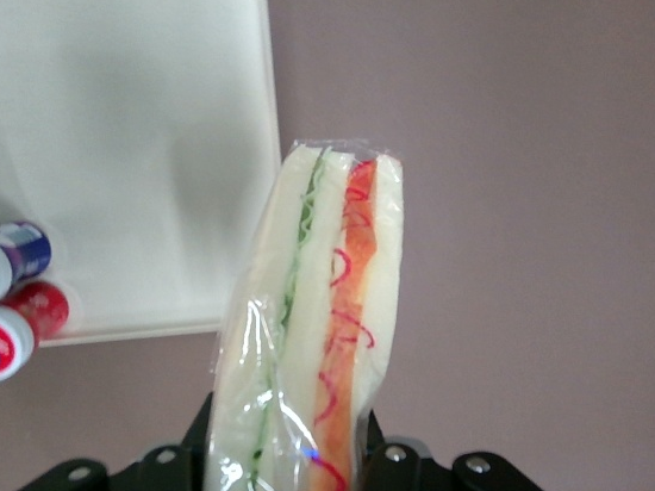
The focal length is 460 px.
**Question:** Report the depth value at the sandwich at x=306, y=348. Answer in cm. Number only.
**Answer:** 14.6

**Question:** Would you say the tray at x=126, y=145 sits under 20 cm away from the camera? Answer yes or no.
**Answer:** no

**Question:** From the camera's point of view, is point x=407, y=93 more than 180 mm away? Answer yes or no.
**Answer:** yes

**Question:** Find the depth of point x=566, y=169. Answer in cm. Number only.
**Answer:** 42.7

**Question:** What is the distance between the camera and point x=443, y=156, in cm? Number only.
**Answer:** 41.4

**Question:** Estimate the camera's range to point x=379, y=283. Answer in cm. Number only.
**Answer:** 16.7

